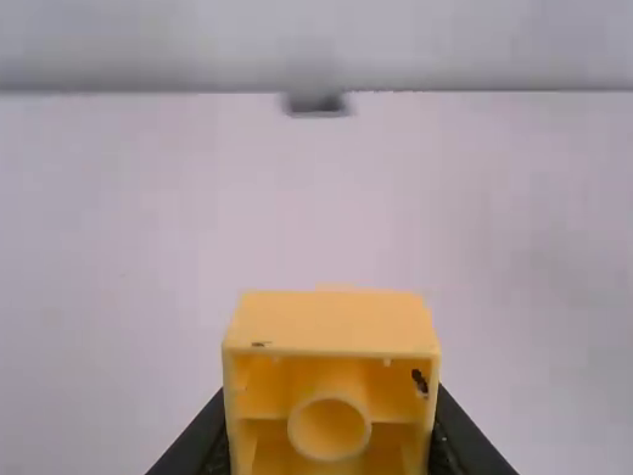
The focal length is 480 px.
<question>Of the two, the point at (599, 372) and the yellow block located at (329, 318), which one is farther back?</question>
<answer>The point at (599, 372).</answer>
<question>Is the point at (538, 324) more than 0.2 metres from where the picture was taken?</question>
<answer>Yes.</answer>
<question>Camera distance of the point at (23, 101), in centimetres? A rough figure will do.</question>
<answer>34 centimetres.</answer>
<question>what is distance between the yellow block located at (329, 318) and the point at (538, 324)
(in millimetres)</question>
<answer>358 millimetres.</answer>
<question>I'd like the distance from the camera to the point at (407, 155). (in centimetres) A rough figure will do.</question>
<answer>42 centimetres.</answer>
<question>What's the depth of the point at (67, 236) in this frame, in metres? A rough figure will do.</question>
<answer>0.30 metres.</answer>
